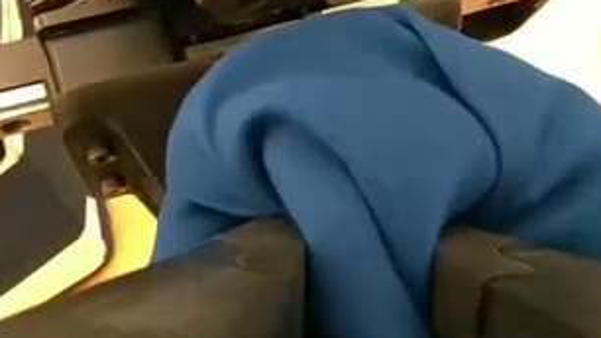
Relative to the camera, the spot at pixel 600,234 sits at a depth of 9.6 cm.
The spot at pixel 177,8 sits 13.4 cm from the camera.
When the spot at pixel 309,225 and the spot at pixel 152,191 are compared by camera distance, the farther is the spot at pixel 152,191.
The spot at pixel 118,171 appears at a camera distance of 14.7 cm.
